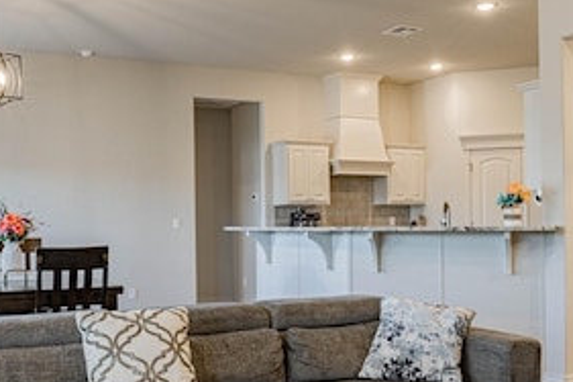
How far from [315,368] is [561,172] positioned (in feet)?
8.32

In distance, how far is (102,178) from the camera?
7.22 metres

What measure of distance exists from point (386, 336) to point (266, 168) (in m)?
5.22

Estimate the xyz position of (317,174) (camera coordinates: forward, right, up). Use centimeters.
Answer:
(819, 34, 18)

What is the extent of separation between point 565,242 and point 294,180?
3830mm

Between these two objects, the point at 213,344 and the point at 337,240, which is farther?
the point at 337,240

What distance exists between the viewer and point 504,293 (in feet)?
16.0

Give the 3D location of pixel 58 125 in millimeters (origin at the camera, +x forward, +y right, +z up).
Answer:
(7040, -2331, 660)

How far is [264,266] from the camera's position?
7134 mm

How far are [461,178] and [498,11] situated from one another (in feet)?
9.44

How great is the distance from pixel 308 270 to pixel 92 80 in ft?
10.0

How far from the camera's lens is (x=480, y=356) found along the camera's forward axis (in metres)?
2.93

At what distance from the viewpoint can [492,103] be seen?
8448mm

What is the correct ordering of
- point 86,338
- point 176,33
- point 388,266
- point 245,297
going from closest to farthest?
1. point 86,338
2. point 388,266
3. point 176,33
4. point 245,297

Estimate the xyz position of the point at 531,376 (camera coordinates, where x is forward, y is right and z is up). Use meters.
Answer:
(2.88, 0.97, -0.75)

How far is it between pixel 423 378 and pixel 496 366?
29 centimetres

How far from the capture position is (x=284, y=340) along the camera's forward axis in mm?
3066

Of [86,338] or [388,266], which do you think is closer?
[86,338]

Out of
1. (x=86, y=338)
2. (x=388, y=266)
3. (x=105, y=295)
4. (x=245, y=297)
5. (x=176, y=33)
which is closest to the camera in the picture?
(x=86, y=338)

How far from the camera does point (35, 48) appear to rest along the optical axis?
22.3ft

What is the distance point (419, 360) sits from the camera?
9.73 ft

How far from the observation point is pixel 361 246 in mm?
5521

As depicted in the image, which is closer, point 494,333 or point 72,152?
point 494,333
